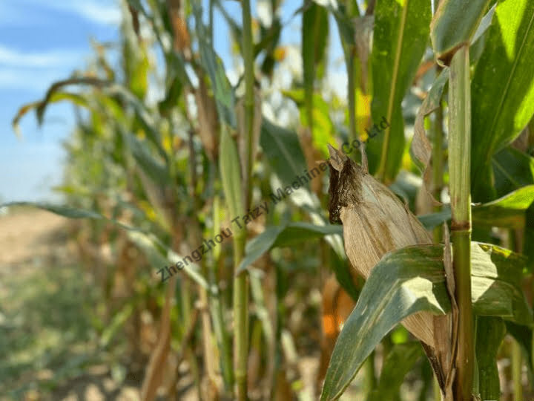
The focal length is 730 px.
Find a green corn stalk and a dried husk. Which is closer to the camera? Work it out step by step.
Green corn stalk: at (460, 217), depth ≈ 61.7 cm
Dried husk: at (380, 238), depth ≈ 68.9 cm
Compare the depths: 61.7 < 68.9
Closer to the camera: green corn stalk
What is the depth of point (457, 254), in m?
0.631
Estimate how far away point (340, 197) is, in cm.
70.2
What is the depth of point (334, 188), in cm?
70.1
